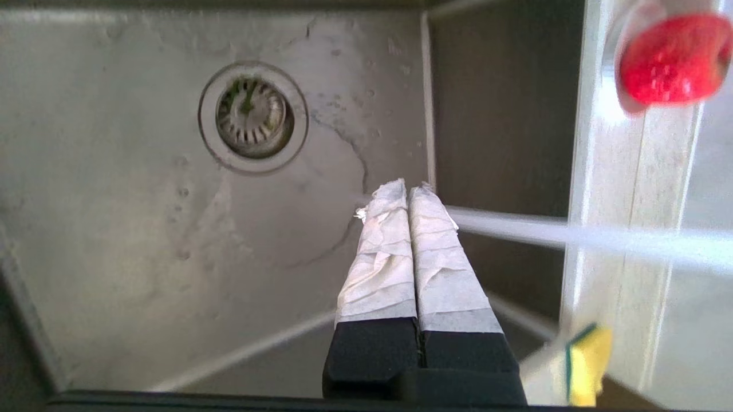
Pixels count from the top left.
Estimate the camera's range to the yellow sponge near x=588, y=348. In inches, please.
~16.3 inches
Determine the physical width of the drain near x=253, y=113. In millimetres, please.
~117 millimetres
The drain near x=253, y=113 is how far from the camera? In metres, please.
~0.409 metres
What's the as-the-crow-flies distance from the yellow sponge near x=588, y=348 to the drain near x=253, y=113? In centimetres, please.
~45.2 centimetres
